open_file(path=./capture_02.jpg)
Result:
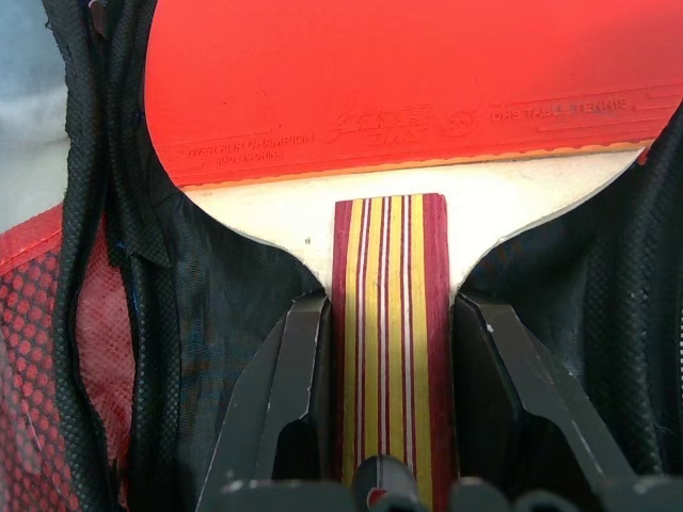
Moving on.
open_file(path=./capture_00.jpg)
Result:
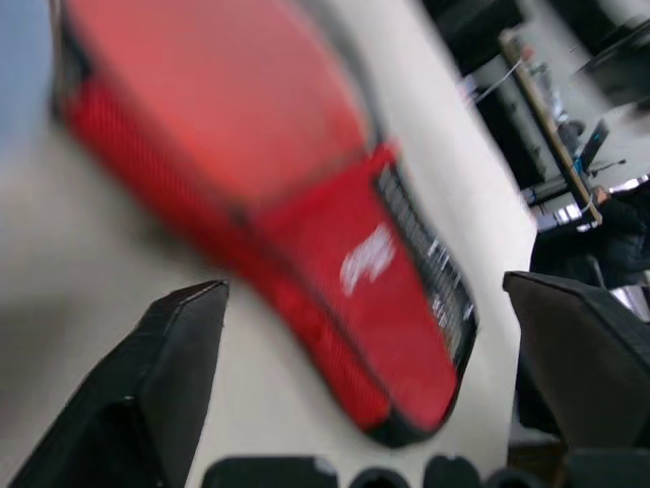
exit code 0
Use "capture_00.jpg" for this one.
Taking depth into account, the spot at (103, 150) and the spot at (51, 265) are 37 mm apart.
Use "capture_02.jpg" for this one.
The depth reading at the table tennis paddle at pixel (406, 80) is 105 mm.
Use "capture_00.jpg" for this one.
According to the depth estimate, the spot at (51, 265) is 99 mm from the camera.
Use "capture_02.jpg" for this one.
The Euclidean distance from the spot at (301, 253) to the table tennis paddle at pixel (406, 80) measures 51 mm.
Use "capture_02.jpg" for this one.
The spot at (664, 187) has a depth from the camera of 101 mm.
